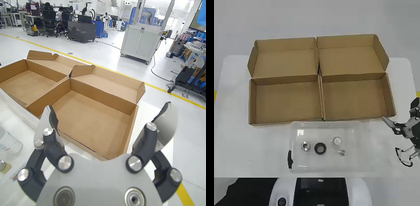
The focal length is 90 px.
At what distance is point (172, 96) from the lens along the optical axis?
1562 mm

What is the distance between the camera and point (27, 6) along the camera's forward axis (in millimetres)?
3098

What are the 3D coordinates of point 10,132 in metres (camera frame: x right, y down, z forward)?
(-0.302, 0.097, 0.292)

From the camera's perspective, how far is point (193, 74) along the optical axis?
162.8 centimetres

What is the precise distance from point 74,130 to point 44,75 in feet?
1.22

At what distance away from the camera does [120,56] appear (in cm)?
262.5

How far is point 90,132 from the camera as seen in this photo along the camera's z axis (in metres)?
0.33

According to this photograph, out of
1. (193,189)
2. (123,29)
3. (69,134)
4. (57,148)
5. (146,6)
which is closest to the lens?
(57,148)

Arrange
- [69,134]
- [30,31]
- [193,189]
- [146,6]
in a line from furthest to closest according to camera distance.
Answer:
[30,31], [146,6], [193,189], [69,134]

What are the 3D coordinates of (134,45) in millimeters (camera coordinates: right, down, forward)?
(782, -1452, 2226)

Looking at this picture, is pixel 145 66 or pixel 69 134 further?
pixel 145 66

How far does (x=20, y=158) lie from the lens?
0.818 ft

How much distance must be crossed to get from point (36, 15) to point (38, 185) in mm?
5279

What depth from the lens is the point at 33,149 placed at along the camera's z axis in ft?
0.88

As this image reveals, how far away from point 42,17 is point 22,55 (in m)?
2.42

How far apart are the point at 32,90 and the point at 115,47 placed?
3.46 meters

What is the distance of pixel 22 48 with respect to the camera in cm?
225.4

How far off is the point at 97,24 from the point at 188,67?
12.260ft

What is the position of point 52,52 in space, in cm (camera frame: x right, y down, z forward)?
(-126.8, -123.5, 221.5)

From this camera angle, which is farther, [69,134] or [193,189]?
[193,189]

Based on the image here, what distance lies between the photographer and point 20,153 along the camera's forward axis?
25.7 centimetres

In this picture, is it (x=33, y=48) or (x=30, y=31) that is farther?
(x=30, y=31)

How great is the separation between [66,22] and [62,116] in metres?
4.66
